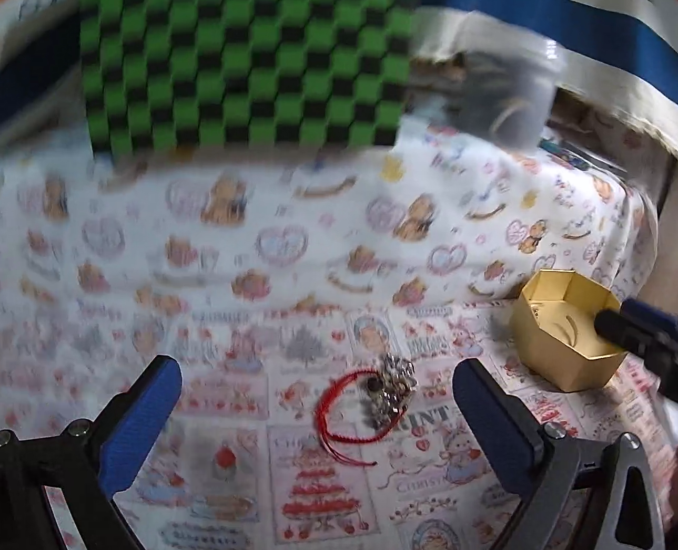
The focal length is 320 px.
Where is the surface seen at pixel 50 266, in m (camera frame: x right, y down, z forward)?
(-0.233, -0.005, 0.184)

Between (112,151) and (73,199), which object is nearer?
(112,151)

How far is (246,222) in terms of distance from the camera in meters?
0.203

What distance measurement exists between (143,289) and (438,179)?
233mm

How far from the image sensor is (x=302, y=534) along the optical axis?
0.409 ft

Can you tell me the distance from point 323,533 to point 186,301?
0.193 m

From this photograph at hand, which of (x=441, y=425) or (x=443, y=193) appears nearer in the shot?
(x=441, y=425)

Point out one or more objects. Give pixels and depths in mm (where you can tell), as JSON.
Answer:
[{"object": "box", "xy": [566, 330], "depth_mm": 257}, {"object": "red cord bracelet", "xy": [341, 417]}]

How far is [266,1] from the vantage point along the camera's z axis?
0.105 m

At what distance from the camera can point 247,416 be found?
177mm

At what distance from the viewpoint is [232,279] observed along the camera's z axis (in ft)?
0.752

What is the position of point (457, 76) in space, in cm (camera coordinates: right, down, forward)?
(12.5, -19.9, 26.9)

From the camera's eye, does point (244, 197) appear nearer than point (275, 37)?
No

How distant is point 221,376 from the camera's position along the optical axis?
19.7 centimetres

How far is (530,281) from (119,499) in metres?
0.355

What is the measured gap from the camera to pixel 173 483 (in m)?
0.131

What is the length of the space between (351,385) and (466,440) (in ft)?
0.287

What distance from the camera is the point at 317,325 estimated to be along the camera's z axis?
24.7cm
